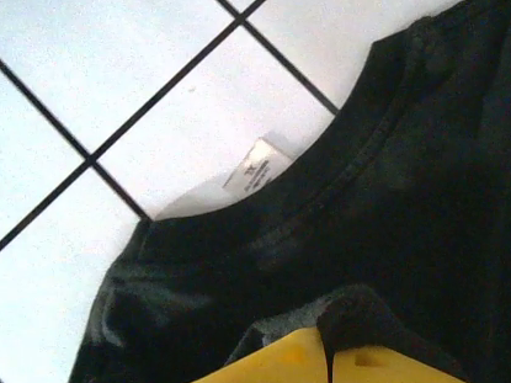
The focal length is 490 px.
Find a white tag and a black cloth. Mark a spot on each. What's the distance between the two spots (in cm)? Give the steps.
White tag: pixel (266, 161), depth ≈ 23.4 cm
Black cloth: pixel (510, 176), depth ≈ 22.5 cm
Difference across the image ≈ 11.4 cm
Depth difference = 23.4 - 22.5 = 0.9 cm
Total distance = sqrt(difference across the image^2 + depth difference^2) = sqrt(11.4^2 + 0.9^2) = 11.4 cm
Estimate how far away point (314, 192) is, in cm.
22.4
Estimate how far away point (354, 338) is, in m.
0.083
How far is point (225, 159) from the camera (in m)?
0.234
